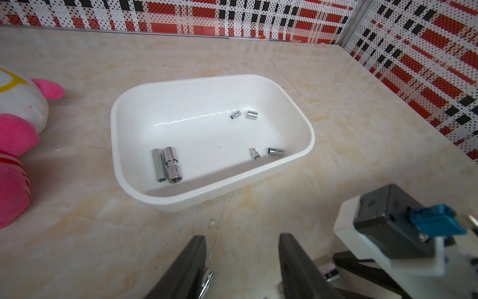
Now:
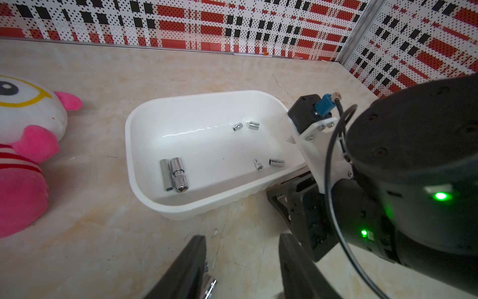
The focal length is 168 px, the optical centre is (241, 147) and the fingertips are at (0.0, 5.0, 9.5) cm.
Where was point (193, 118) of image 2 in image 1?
[186, 105]
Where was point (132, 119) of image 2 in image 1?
[118, 106]
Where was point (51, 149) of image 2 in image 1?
[29, 140]
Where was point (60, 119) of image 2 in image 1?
[38, 108]
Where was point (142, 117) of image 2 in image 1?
[130, 103]
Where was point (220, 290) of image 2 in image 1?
[218, 281]
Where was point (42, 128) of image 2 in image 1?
[17, 118]
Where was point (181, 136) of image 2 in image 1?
[175, 124]
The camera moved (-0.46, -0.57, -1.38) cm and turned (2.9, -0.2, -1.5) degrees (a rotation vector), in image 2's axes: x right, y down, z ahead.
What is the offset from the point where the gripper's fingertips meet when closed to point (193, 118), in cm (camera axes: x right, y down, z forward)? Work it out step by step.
Same point in image 1: (186, 105)
Lens distortion: small
Corrected for the turn = (186, 105) rotated by (-2.9, 0.2, 1.5) degrees = (188, 113)
Disparity in x = 188 − 193 = -5 px, too small to triangulate
Depth ≈ 28.6 cm
Right of the camera ≈ -8.2 cm
Down from the camera ≈ -4.5 cm
From the fingertips = (right, down, depth) − fingertips = (-8.2, -4.5, 28.6) − (0.0, 5.0, 9.5) = (-8.2, -9.5, 19.1) cm
Is that point where the fingertips would close? no
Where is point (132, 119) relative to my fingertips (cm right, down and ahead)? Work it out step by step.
Same point in image 1: (118, 106)
Lens distortion: small
Corrected for the turn = (118, 106) rotated by (-2.9, 0.2, 1.5) degrees = (121, 112)
Disparity in x = 121 − 132 = -11 px
Pixels from centre = 121 − 241 = -120 px
Depth = (focal length × move right − pixels from centre × move ahead) ÷ disparity = (168 × (-0.46) − (-120) × (-1.38)) ÷ (-11) = (-77.28 − 165.6) ÷ (-11) = -242.88 ÷ (-11) = 22.1 cm
Right of the camera ≈ -14.4 cm
Down from the camera ≈ -3.4 cm
From the fingertips = (right, down, depth) − fingertips = (-14.4, -3.4, 22.1) − (0.0, 5.0, 9.5) = (-14.4, -8.4, 12.6) cm
Is that point where the fingertips would close? no
